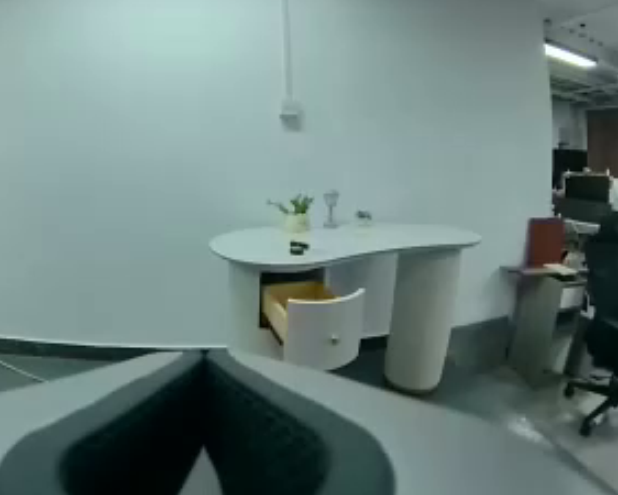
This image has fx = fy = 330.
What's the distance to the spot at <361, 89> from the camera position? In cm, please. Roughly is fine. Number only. 171
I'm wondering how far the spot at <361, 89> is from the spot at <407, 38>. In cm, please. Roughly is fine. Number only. 46
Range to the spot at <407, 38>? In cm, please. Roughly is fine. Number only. 175
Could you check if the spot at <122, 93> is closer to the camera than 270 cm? yes
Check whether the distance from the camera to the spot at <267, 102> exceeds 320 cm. no
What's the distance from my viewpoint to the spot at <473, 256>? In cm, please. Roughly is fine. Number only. 221
